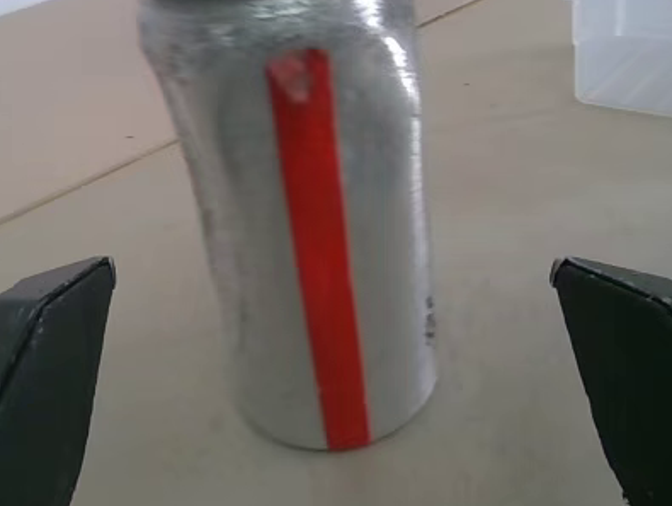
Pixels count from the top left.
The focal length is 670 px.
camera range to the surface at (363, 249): 12.9 cm
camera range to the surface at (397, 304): 14.0 cm
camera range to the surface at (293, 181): 11.9 cm
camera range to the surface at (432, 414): 16.1 cm
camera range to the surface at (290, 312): 13.4 cm
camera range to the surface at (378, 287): 13.5 cm
